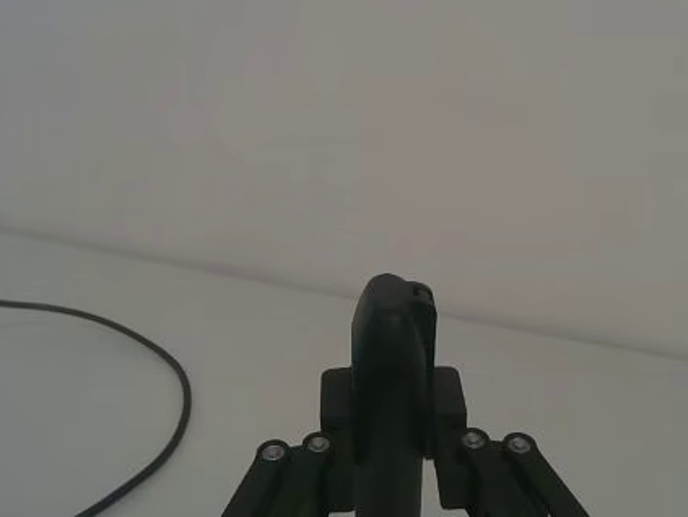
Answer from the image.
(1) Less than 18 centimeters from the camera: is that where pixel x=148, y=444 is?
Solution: No
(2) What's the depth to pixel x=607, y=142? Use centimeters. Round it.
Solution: 39
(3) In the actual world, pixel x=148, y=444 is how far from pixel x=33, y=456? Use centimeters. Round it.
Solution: 5
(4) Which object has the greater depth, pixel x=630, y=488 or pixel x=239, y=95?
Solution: pixel x=239, y=95
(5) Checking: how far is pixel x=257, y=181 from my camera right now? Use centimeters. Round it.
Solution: 46
